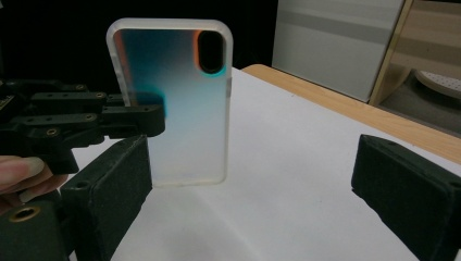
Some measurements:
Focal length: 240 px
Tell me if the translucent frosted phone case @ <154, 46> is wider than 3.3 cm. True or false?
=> true
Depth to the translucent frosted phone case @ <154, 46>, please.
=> 145 mm
